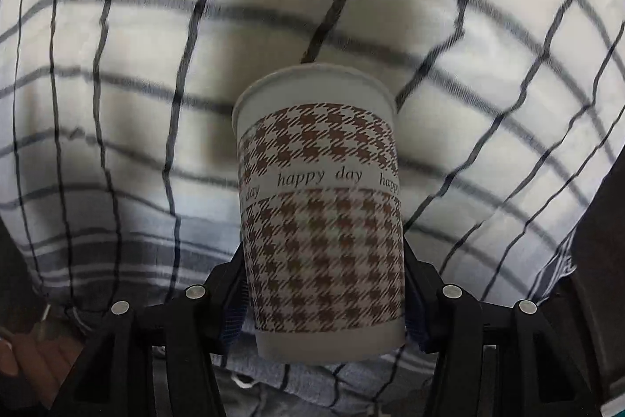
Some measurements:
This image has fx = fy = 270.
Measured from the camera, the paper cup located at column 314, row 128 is 8.1cm away.
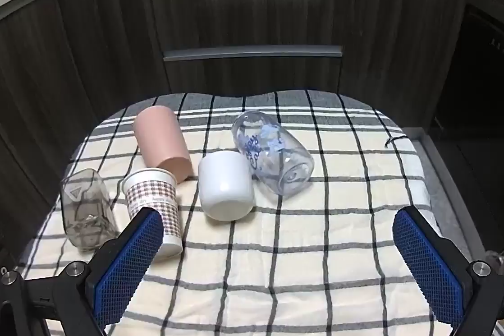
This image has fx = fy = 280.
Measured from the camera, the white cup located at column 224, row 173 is 31.2cm away.
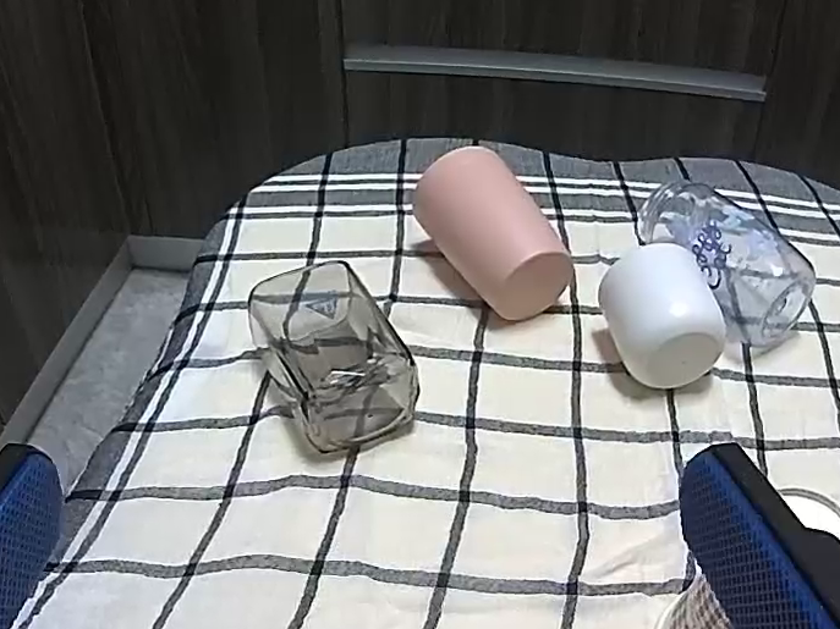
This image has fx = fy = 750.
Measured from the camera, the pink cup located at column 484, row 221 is 47.1cm away.
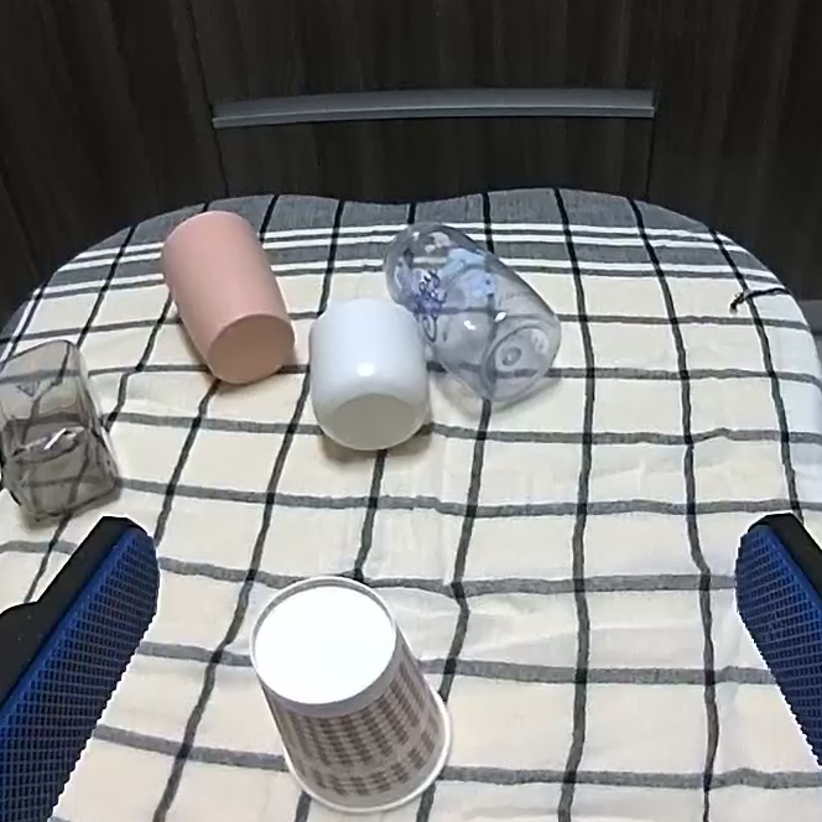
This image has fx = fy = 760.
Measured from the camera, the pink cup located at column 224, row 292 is 46.2cm away.
